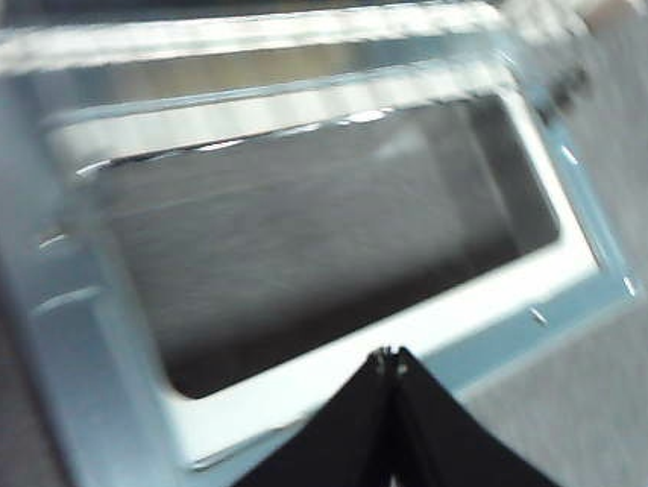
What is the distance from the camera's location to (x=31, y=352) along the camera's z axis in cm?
25.5

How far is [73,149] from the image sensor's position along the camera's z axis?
282mm

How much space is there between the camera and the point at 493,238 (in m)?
0.381

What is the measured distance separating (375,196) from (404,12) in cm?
9.0

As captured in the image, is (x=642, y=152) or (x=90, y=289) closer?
(x=90, y=289)

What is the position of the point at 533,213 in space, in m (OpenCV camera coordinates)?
(0.122, -0.018, 0.392)

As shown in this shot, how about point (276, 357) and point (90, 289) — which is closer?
point (90, 289)

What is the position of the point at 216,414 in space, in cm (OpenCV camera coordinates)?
(-3.7, 6.0, 24.8)

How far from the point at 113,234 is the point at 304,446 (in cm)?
20.6

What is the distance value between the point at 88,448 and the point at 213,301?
71mm

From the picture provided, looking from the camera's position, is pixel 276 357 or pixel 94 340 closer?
pixel 94 340

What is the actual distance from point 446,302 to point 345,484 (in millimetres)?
232

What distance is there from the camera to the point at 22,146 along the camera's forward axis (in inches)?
10.76

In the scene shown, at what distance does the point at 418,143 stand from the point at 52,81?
190 millimetres

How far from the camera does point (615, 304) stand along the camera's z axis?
35.4cm

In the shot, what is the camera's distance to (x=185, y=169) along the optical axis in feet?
0.997

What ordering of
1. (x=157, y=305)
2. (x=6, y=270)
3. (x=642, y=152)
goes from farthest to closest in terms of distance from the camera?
(x=642, y=152) > (x=157, y=305) > (x=6, y=270)

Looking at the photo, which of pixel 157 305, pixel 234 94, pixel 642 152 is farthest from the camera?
pixel 642 152

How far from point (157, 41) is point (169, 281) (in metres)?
0.093

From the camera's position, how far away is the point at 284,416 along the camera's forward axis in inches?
10.09

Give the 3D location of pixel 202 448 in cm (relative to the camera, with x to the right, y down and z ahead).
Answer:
(-4.1, 7.0, 24.2)

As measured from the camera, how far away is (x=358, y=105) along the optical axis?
355 millimetres

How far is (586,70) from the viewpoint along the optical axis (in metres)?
0.466
